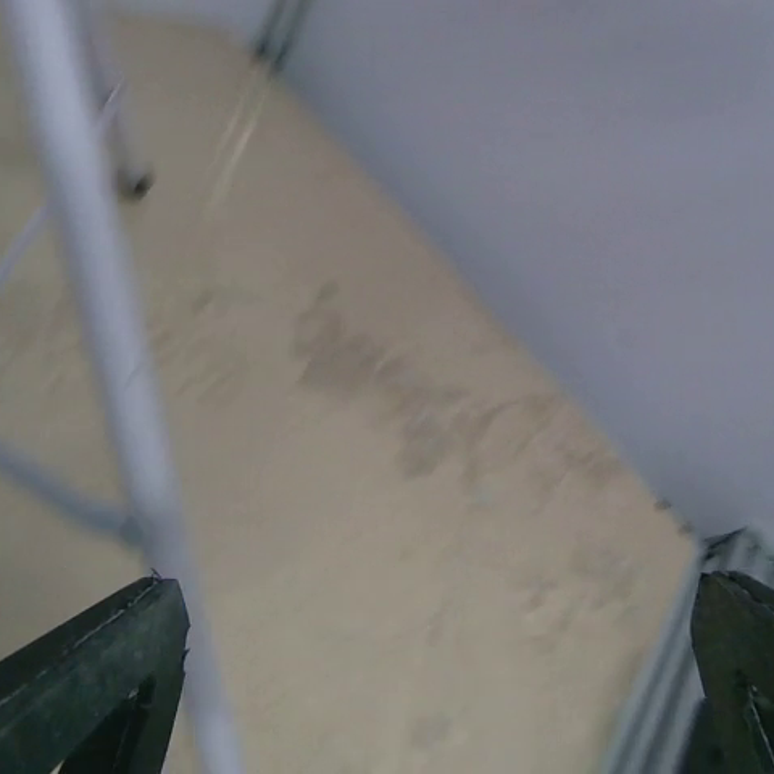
For a straight-on approach to the stand leg at (45, 44), shift the end effector 79mm to the left and 80mm up.
The gripper's remaining advance to be level with the stand leg at (45, 44) is 70mm.
